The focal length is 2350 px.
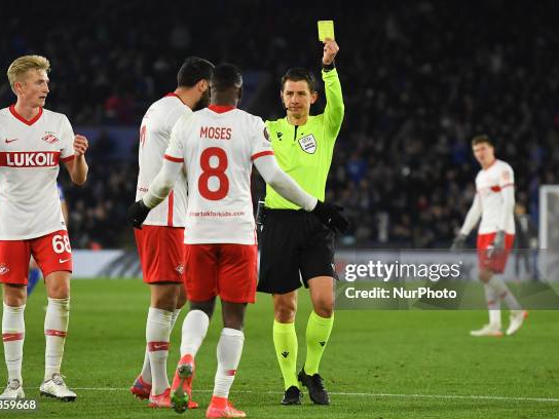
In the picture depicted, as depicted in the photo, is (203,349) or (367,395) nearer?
(367,395)

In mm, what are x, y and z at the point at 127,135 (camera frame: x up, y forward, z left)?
(2009, 63463, 4088)

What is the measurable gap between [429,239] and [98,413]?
3962 cm

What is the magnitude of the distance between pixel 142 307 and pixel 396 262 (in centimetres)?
1837

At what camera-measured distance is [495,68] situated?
65.6 metres

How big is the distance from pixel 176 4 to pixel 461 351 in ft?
163

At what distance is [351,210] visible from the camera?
56.9 metres

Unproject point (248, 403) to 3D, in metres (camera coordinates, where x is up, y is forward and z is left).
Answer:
(-1.37, 16.64, 0.22)

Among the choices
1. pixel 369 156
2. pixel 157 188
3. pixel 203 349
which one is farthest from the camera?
pixel 369 156

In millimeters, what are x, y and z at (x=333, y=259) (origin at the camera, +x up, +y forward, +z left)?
(-357, 16876, -387)

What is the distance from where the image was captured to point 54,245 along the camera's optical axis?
16498 mm

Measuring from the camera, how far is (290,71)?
17.2 meters

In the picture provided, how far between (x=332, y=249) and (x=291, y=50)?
54.5 m

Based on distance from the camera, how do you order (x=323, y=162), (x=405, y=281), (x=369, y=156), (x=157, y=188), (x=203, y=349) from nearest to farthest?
1. (x=157, y=188)
2. (x=323, y=162)
3. (x=405, y=281)
4. (x=203, y=349)
5. (x=369, y=156)

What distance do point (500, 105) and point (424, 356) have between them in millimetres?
38730

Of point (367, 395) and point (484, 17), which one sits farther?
point (484, 17)

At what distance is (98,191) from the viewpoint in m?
59.6

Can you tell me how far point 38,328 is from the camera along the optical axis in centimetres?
3050

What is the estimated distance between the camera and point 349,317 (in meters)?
35.9

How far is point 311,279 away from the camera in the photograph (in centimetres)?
1664

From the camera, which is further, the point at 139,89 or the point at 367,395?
the point at 139,89

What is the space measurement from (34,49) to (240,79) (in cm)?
5716

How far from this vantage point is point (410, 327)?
107 ft
